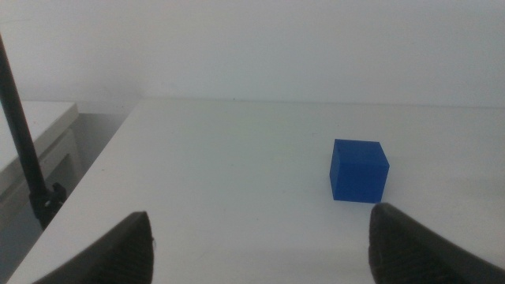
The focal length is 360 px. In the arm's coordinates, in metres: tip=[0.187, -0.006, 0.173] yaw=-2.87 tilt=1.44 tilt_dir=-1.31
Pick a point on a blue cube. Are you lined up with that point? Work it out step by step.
Blue cube: pixel (360, 165)
Going straight down, the gripper lands: below the picture
Gap right in the picture ≈ 0.112 m
Gap up in the picture ≈ 0.216 m
Picture right, in the arm's axes = (cos(yaw), sin(yaw)) = (cos(-2.87), sin(-2.87)) = (-0.963, -0.268)
Picture up, in the arm's axes = (-sin(yaw), cos(yaw)) = (0.268, -0.963)
Move = gap right × picture right + gap up × picture up = 0.112 × (-0.963, -0.268) + 0.216 × (0.268, -0.963) = (-0.050, -0.238) m
New position = tip + move = (0.187, -0.006) + (-0.050, -0.238) = (0.137, -0.244) m
Distance to move = √((-0.050)² + (-0.238)²) = 0.243 m
Lined up (within 0.02 m)? 0.243 ≥ 0.02, so no
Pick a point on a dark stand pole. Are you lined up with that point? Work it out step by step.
Dark stand pole: pixel (46, 200)
Going straight down, the gripper lands: below the picture
Gap right in the picture ≈ -0.235 m
Gap up in the picture ≈ 0.247 m
Picture right, in the arm's axes = (cos(yaw), sin(yaw)) = (cos(-2.87), sin(-2.87)) = (-0.963, -0.268)
Picture up, in the arm's axes = (-sin(yaw), cos(yaw)) = (0.268, -0.963)
Move = gap right × picture right + gap up × picture up = -0.235 × (-0.963, -0.268) + 0.247 × (0.268, -0.963) = (0.293, -0.175) m
New position = tip + move = (0.187, -0.006) + (0.293, -0.175) = (0.480, -0.181) m
Distance to move = √(0.293² + (-0.175)²) = 0.341 m
Lined up (within 0.02 m)? 0.341 ≥ 0.02, so no
